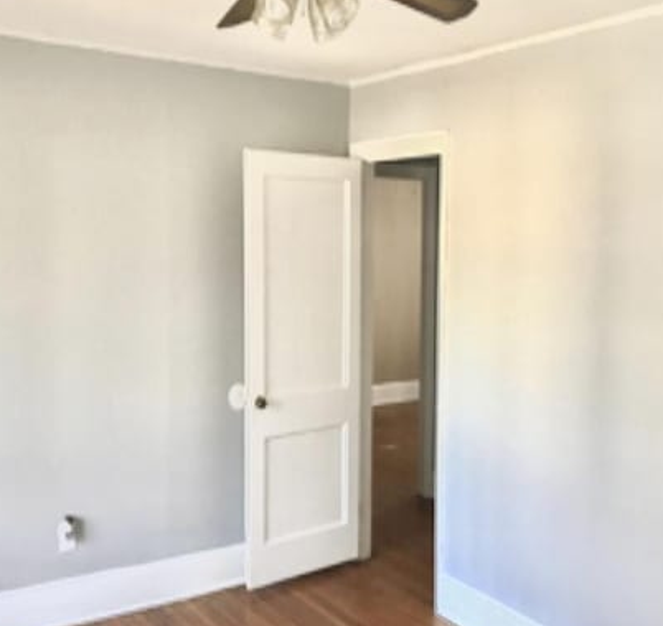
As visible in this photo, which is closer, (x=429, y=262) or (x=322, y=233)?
(x=322, y=233)

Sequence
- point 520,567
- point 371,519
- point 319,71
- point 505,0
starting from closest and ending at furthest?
point 505,0, point 520,567, point 319,71, point 371,519

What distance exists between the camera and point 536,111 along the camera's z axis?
332 cm

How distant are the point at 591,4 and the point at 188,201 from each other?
1.97 metres

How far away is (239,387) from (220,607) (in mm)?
1014

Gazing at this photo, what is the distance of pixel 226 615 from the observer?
3879 millimetres

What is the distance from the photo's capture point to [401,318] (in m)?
9.02

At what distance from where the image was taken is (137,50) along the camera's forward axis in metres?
3.81

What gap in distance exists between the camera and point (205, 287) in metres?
4.11

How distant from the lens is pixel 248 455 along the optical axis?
409 centimetres

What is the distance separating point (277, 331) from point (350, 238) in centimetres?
62

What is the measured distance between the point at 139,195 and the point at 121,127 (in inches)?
11.5

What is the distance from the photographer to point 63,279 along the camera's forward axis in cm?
372

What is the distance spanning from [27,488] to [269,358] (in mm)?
1188

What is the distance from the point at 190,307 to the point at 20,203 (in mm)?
860

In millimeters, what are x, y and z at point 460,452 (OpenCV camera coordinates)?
(565, 608, 3739)

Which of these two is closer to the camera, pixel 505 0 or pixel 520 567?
pixel 505 0

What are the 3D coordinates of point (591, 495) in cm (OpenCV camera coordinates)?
(95, 67, 311)

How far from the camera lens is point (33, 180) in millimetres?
3634

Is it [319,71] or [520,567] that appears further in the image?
[319,71]

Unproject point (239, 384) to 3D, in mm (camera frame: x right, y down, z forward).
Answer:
(-438, 347, 4203)

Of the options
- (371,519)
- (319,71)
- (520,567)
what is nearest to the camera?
(520,567)

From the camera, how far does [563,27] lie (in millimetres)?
3160
